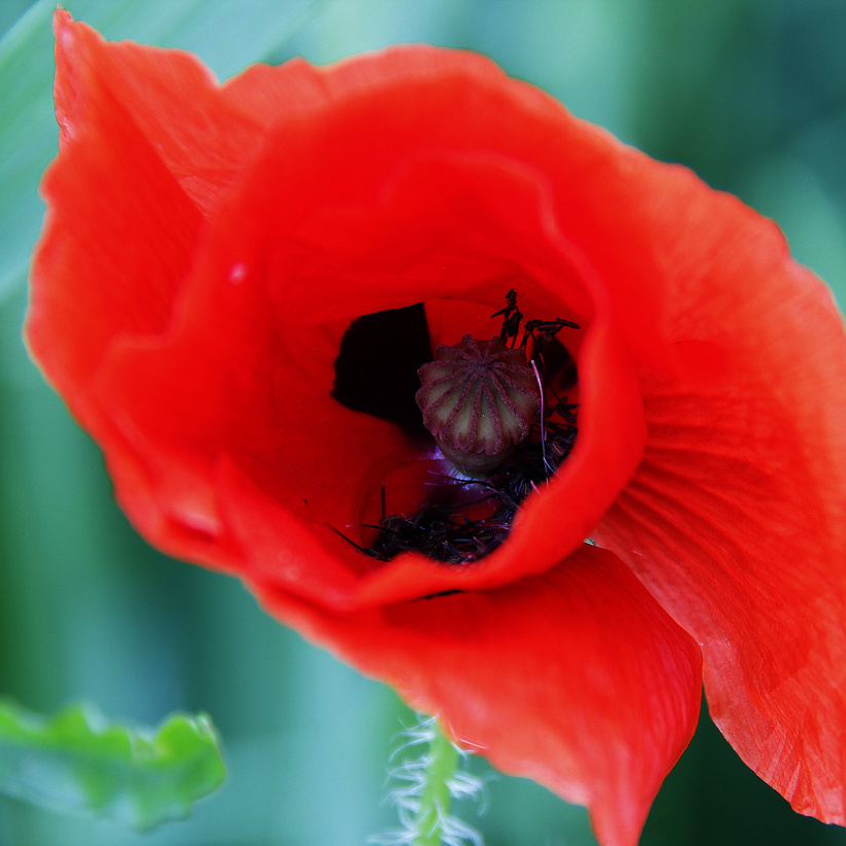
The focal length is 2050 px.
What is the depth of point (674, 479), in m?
0.15
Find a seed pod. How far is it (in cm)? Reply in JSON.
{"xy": [479, 403], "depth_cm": 15.2}
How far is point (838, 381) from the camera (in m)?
0.13
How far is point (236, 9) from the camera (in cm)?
15.8
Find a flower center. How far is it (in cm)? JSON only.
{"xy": [461, 425], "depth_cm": 15.2}
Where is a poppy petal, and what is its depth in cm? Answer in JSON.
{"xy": [774, 505], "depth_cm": 13.7}
